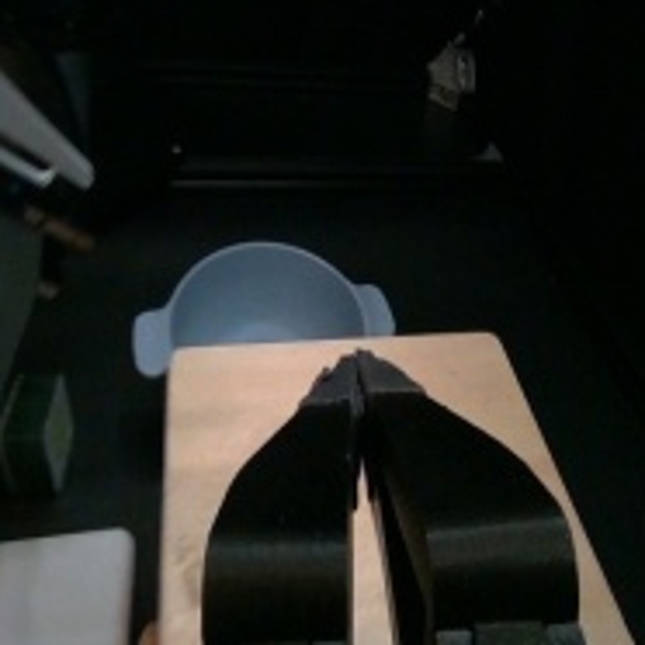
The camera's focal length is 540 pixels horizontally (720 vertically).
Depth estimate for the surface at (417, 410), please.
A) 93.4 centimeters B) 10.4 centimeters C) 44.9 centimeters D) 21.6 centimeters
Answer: B
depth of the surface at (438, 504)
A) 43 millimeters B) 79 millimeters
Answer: B
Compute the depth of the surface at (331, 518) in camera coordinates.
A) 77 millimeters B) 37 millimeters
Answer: A
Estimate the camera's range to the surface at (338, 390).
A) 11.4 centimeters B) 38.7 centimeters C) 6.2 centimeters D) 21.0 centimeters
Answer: A
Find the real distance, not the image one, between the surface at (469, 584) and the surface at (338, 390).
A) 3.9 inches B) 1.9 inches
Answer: B
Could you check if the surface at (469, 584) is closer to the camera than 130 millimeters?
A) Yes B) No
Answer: A
